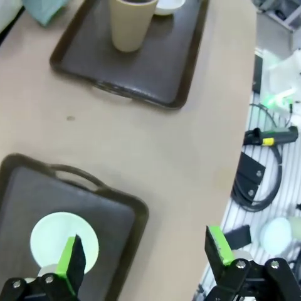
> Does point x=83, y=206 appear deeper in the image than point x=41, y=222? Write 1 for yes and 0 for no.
1
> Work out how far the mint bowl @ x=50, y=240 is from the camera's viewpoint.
I'd say 326 millimetres.
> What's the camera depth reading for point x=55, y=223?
Close to 331 millimetres.
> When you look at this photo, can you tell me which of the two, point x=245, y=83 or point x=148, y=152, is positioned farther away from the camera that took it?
I think point x=245, y=83.
